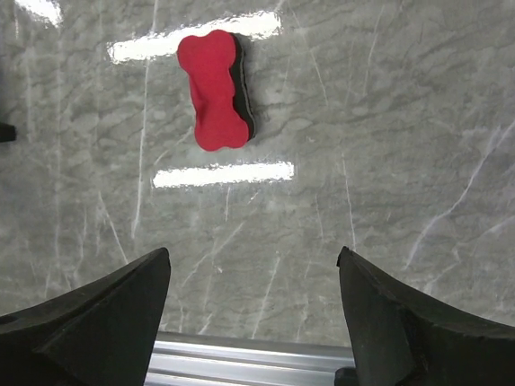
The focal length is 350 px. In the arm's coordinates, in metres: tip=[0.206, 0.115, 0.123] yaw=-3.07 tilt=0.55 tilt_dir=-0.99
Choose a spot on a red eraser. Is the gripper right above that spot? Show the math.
Red eraser: at (215, 90)
Spot straight below the gripper: (305, 178)
Offset right in the image ≈ -0.056 m
Offset up in the image ≈ 0.060 m
Image right, in the arm's axes = (cos(yaw), sin(yaw)) = (cos(-3.07), sin(-3.07)) = (-0.997, -0.072)
Image up, in the arm's axes = (-sin(yaw), cos(yaw)) = (0.072, -0.997)
Move = offset right · image right + offset up · image up = -0.056 · (-0.997, -0.072) + 0.060 · (0.072, -0.997) = (0.060, -0.056) m
Target = tip + move = (0.206, 0.115) + (0.060, -0.056) = (0.266, 0.059) m
Length of the move = √(0.060² + (-0.056)²) = 0.082 m
Lined up (within 0.02 m)? 0.082 ≥ 0.02, so no
